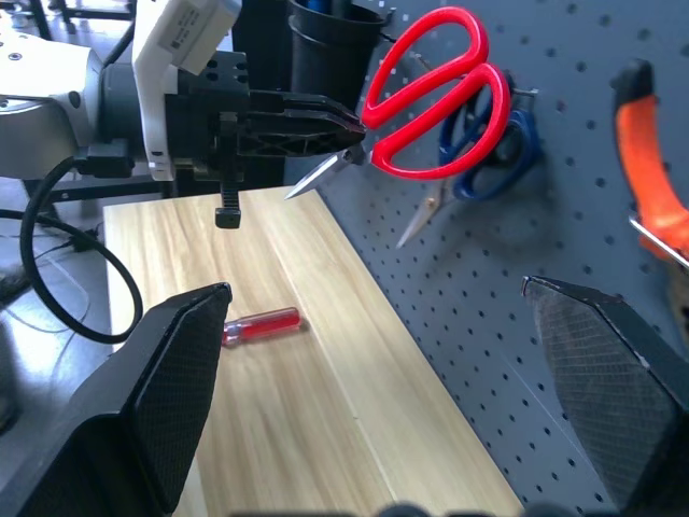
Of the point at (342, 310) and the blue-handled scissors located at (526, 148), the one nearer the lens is the blue-handled scissors located at (526, 148).
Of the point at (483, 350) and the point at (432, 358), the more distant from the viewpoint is the point at (432, 358).
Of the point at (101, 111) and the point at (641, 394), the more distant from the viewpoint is the point at (101, 111).
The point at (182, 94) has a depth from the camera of 206mm.
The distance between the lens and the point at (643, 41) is 205mm.
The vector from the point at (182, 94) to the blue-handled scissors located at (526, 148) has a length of 185mm.
